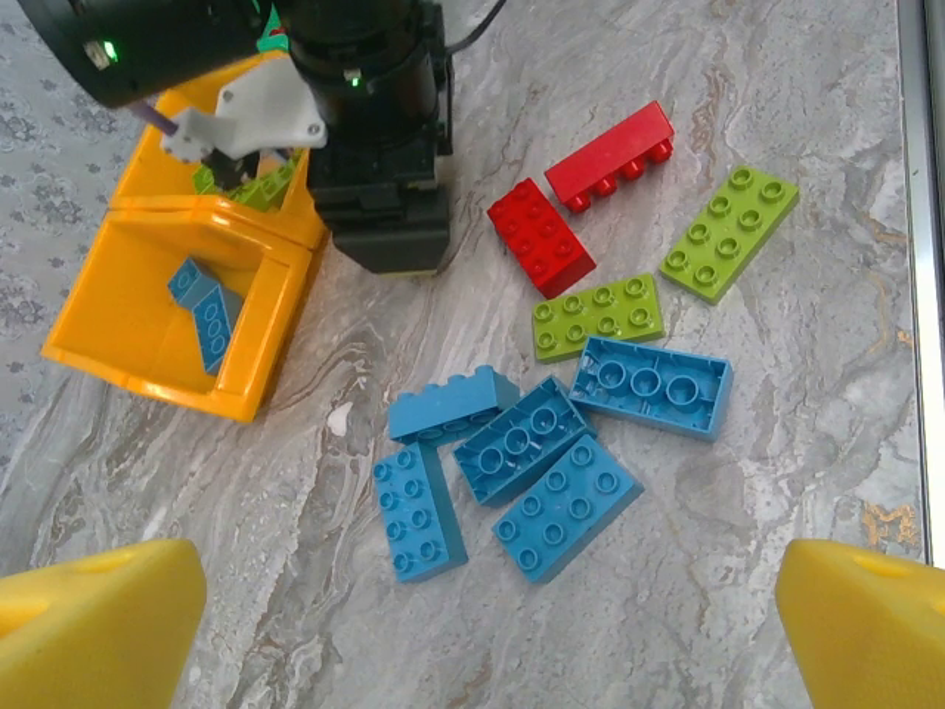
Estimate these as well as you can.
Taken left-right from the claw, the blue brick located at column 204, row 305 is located 20.8 cm left.
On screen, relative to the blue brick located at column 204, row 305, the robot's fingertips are lower.
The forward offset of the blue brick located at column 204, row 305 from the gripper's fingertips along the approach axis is 32.9 cm.
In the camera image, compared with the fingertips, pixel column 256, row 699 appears lower.
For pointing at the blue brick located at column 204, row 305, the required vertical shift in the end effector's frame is down.
